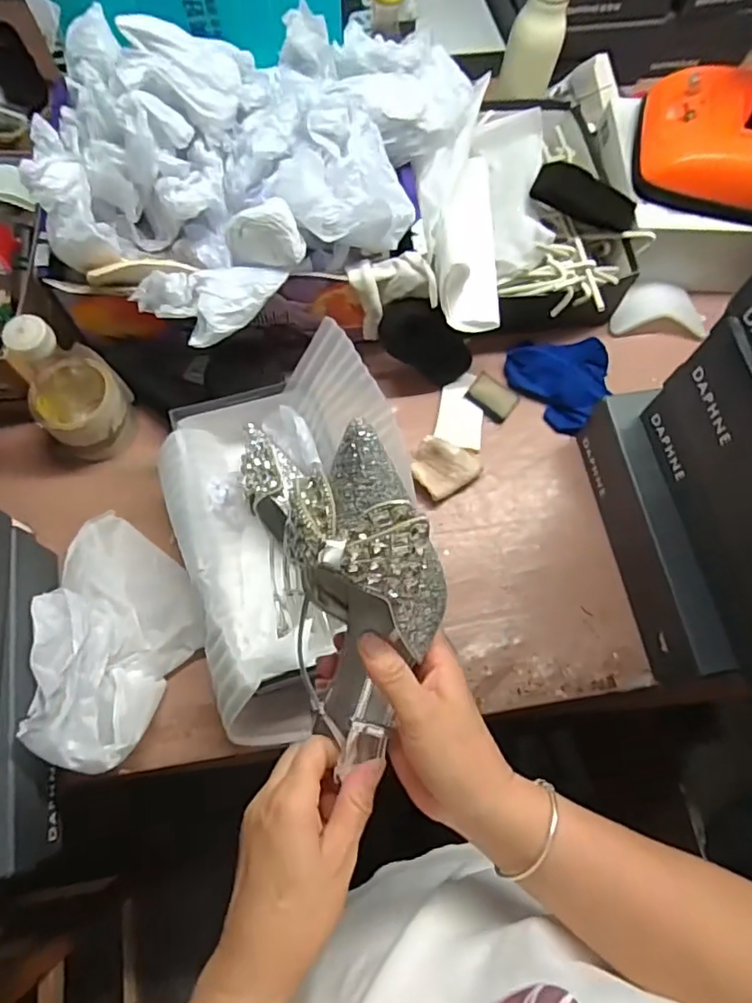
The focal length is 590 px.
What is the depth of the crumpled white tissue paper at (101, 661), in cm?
58.0
